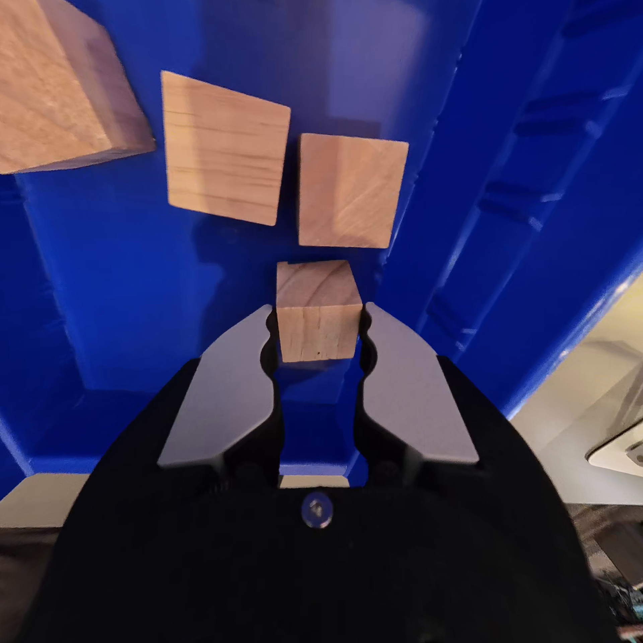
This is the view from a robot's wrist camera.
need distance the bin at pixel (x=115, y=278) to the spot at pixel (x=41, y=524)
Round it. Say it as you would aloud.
thirteen inches

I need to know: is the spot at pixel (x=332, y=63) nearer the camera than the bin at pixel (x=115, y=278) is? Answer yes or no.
yes

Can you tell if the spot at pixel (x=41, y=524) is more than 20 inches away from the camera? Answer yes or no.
no

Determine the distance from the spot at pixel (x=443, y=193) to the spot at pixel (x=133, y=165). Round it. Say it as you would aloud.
six inches

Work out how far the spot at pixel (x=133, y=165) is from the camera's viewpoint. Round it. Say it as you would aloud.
five inches

